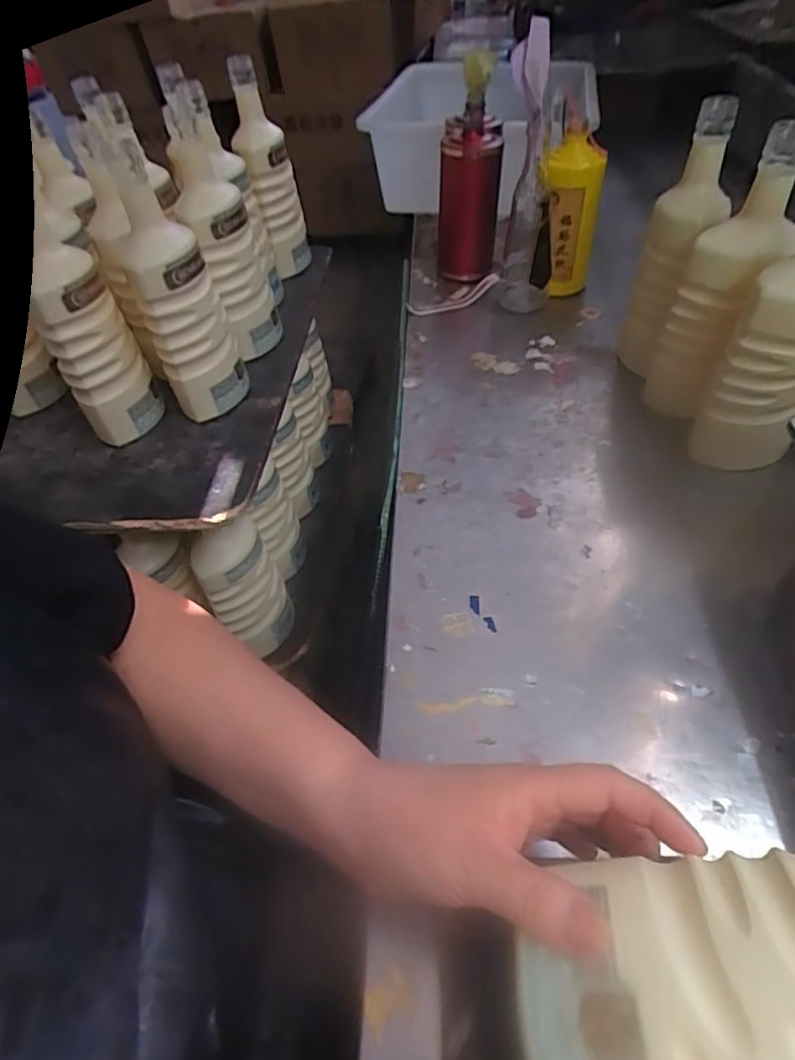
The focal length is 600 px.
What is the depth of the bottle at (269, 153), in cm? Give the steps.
Endpoints: (228, 57), (306, 268)
Real size: about 27.7 cm
Size in pixels = sqrt((306 - 228)^2 + (268 - 57)^2) = 225 px
Depth = focal length * real size / size in pixels = 600 * 27.7 / 225 = 73.9 cm
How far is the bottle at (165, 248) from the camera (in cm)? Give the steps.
Endpoints: (102, 113), (223, 415)
Real size: about 31.4 cm
Size in pixels = sqrt((223 - 102)^2 + (415 - 113)^2) = 325 px
Depth = focal length * real size / size in pixels = 600 * 31.4 / 325 = 58.0 cm
